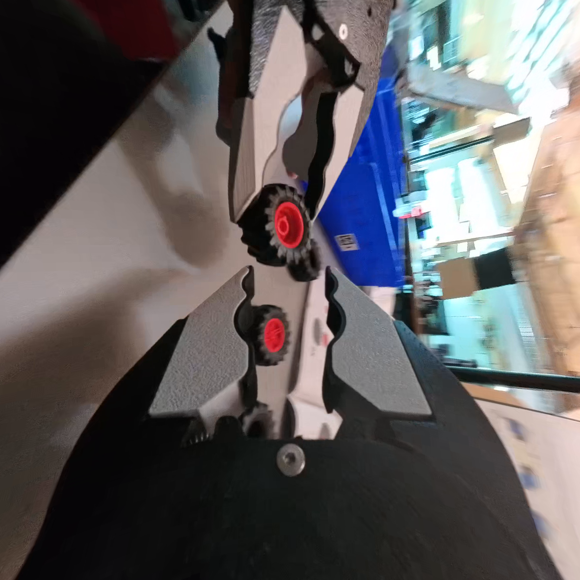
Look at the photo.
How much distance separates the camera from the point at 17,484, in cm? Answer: It's roughly 9.7 cm from the lens.
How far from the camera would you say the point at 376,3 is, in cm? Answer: Estimated at 13.7 cm.
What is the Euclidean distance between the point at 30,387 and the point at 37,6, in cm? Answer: Close to 24.0 cm.
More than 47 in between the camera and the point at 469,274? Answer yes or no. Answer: yes
